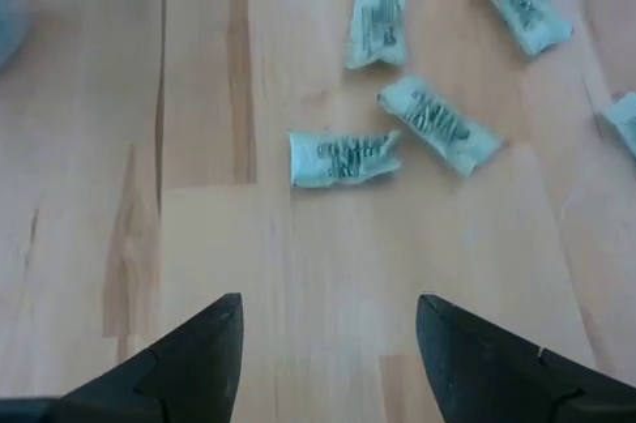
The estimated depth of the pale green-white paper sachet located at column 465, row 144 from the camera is 193 mm.
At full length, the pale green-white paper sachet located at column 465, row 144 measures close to 56 mm.
